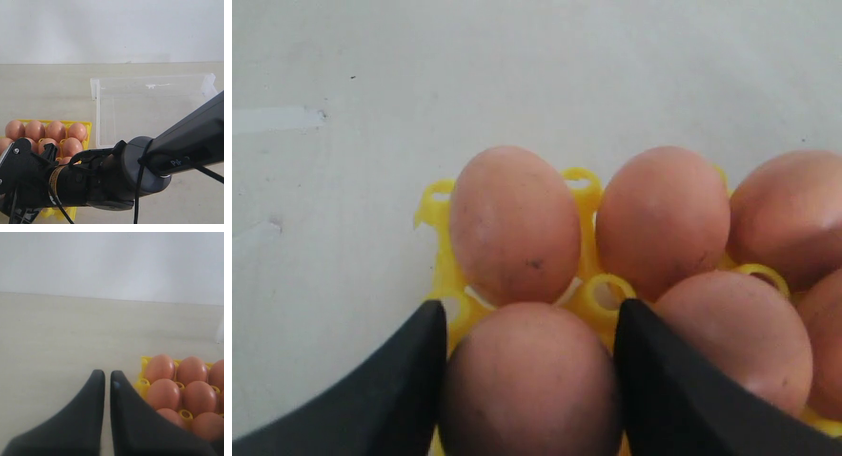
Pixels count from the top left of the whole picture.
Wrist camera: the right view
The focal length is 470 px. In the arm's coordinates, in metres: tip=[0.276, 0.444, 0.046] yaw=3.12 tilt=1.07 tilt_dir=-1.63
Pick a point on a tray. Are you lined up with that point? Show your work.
Tray: pixel (439, 203)
Where the gripper would land if lowered vertically: (533, 332)
Error right in the picture: about -0.032 m
Error up in the picture: about 0.058 m
Picture right, in the arm's axes = (cos(yaw), sin(yaw)) = (cos(3.12), sin(3.12)) = (-1.000, 0.022)
Picture up, in the arm's axes = (-sin(yaw), cos(yaw)) = (-0.022, -1.000)
Move = error right * picture right + error up * picture up = -0.032 * (-1.000, 0.022) + 0.058 * (-0.022, -1.000) = (0.031, -0.059) m
New position = tip + move = (0.276, 0.444) + (0.031, -0.059) = (0.307, 0.385) m
Length of the move = sqrt(0.031^2 + (-0.059)^2) = 0.067 m
Lined up (within 0.02 m)? 0.067 >= 0.02, so no
